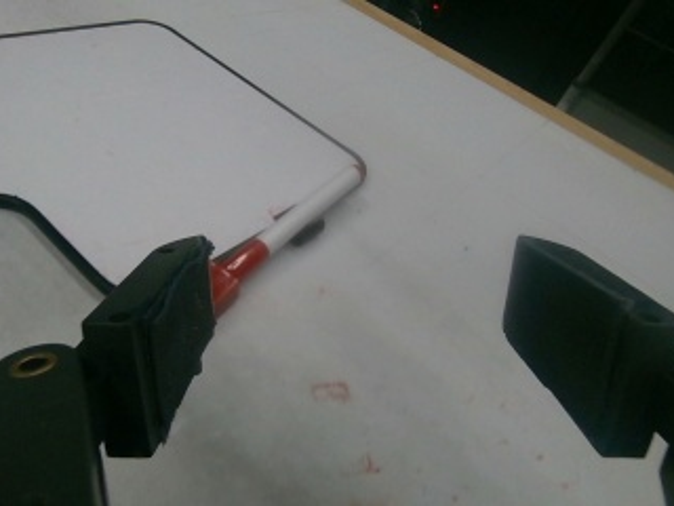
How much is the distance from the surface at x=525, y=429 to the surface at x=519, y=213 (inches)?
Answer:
Around 5.8in, point to point.
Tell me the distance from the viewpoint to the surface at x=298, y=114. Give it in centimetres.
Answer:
Approximately 28.3cm.
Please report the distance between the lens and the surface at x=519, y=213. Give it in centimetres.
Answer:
Close to 28.5cm.
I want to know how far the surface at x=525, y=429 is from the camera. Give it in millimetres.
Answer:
Depth: 178mm.
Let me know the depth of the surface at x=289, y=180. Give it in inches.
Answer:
It's about 9.3in away.
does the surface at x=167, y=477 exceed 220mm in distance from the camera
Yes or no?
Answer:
no
